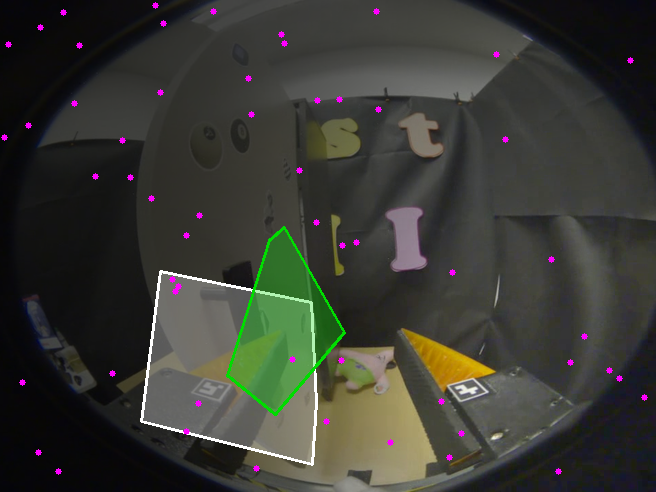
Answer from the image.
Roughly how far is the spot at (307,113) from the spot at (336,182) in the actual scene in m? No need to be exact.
Roughly 0.56m
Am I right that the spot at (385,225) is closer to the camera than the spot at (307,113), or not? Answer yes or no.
No
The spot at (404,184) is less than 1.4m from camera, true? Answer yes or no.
Yes
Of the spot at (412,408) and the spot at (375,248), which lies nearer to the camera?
The spot at (412,408)
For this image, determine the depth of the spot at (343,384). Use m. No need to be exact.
Roughly 0.65m
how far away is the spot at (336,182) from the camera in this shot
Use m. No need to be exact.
Roughly 1.02m
